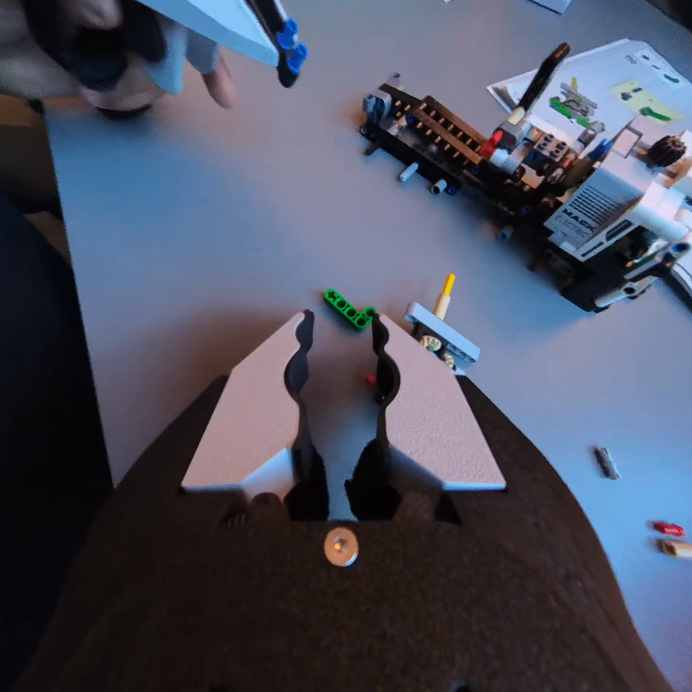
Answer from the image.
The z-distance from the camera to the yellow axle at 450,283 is 17 centimeters.
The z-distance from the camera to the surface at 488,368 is 17 centimeters.
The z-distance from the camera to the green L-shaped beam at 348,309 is 17 centimeters.
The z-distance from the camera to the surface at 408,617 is 4 centimeters.
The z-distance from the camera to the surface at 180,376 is 16 centimeters.
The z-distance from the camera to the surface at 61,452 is 15 centimeters.
